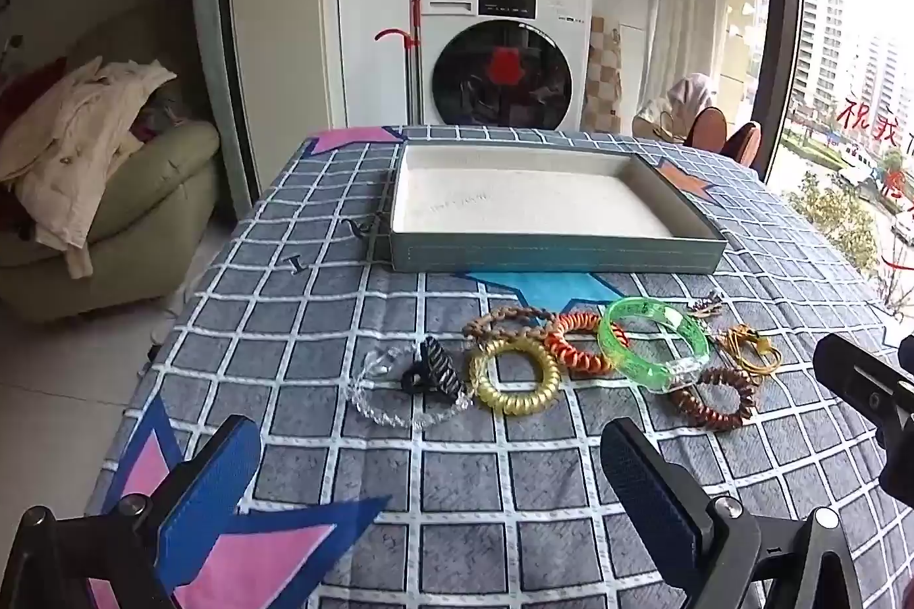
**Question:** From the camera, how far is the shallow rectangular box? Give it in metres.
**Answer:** Approx. 0.380 meters.

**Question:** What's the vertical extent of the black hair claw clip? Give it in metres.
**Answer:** Approx. 0.025 meters.

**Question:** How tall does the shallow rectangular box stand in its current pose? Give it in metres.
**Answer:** Approx. 0.035 meters.

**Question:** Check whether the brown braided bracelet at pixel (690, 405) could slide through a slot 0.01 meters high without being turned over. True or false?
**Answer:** False.

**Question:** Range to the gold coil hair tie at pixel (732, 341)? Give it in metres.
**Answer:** Approx. 0.230 meters.

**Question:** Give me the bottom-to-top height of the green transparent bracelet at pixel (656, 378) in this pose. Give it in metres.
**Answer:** Approx. 0.027 meters.

